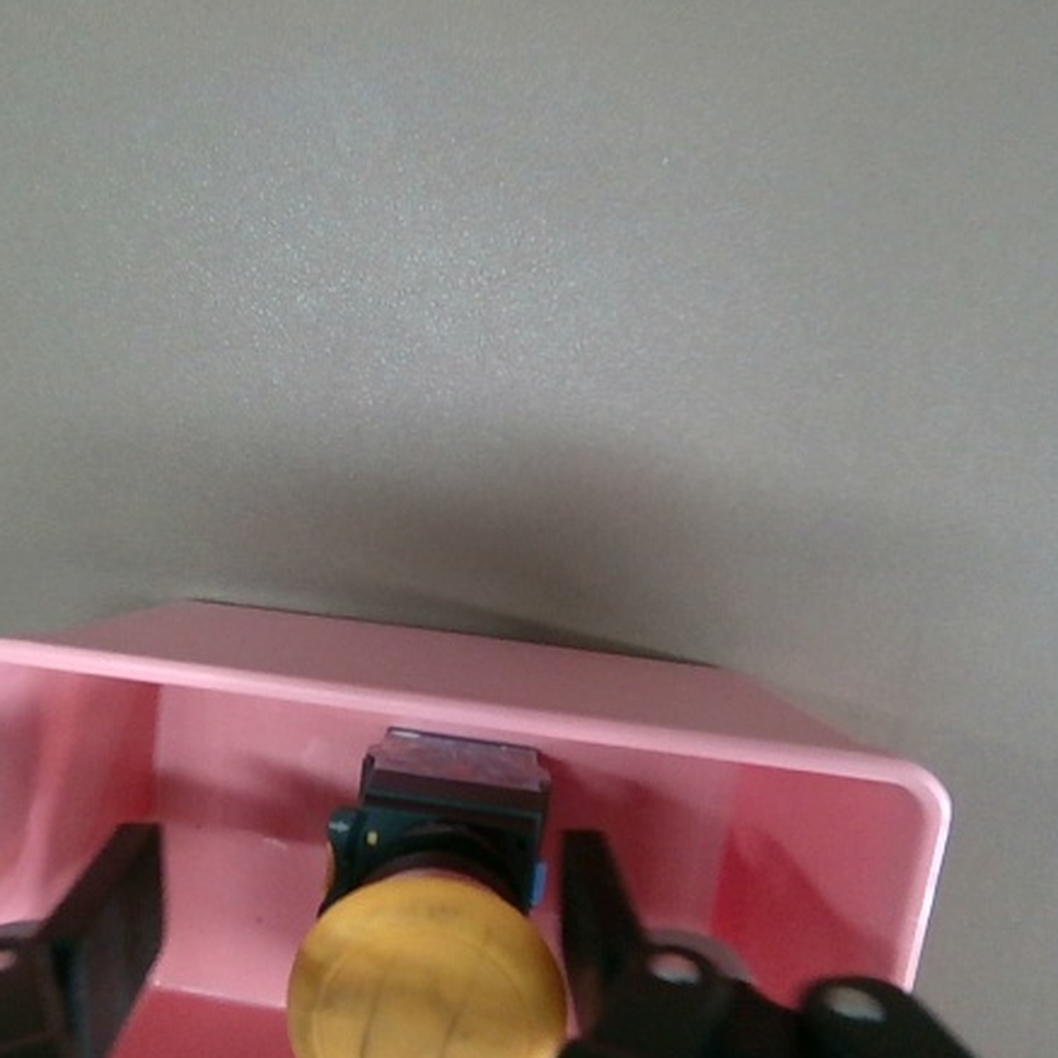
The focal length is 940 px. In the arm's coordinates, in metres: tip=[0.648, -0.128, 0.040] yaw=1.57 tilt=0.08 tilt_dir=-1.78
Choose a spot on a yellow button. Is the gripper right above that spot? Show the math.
Yellow button: pixel (428, 991)
Going straight down, the gripper lands at: (367, 872)
Gap right in the picture ≈ 0.014 m
Gap up in the picture ≈ 0.003 m
Picture right, in the arm's axes = (cos(yaw), sin(yaw)) = (cos(1.57), sin(1.57)) = (0.001, 1.000)
Picture up, in the arm's axes = (-sin(yaw), cos(yaw)) = (-1.000, 0.001)
Move = gap right × picture right + gap up × picture up = 0.014 × (0.001, 1.000) + 0.003 × (-1.000, 0.001) = (-0.003, 0.014) m
New position = tip + move = (0.648, -0.128) + (-0.003, 0.014) = (0.645, -0.114) m
Distance to move = √((-0.003)² + 0.014²) = 0.014 m
Lined up (within 0.02 m)? 0.014 < 0.02, so yes
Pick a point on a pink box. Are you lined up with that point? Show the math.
Pink box: pixel (37, 745)
Going straight down, the gripper lands at: (367, 872)
Gap right in the picture ≈ -0.053 m
Gap up in the picture ≈ 0.026 m
Picture right, in the arm's axes = (cos(yaw), sin(yaw)) = (cos(1.57), sin(1.57)) = (0.001, 1.000)
Picture up, in the arm's axes = (-sin(yaw), cos(yaw)) = (-1.000, 0.001)
Move = gap right × picture right + gap up × picture up = -0.053 × (0.001, 1.000) + 0.026 × (-1.000, 0.001) = (-0.026, -0.053) m
New position = tip + move = (0.648, -0.128) + (-0.026, -0.053) = (0.622, -0.181) m
Distance to move = √((-0.026)² + (-0.053)²) = 0.059 m
Lined up (within 0.02 m)? 0.059 ≥ 0.02, so no
